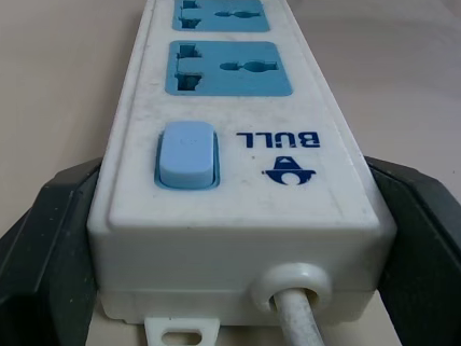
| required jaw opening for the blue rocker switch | 0.01 metres. |
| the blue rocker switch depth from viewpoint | 0.08 metres. |
